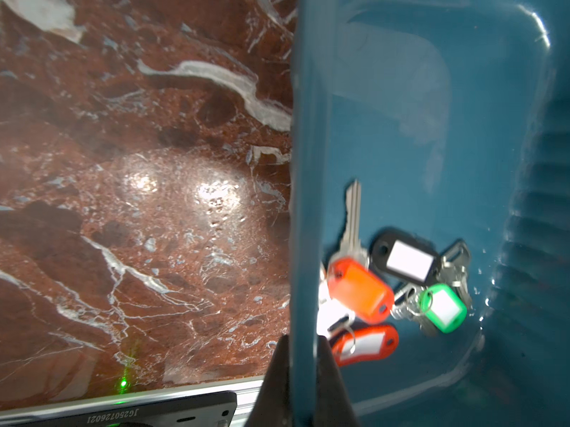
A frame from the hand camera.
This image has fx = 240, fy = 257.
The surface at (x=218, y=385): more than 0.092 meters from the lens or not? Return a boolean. true
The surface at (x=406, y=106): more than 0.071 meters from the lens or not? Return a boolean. true
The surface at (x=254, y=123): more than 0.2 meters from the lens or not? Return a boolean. false
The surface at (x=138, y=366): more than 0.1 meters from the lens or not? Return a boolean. true
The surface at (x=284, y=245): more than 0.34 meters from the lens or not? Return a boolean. false
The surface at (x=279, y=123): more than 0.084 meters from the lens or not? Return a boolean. true
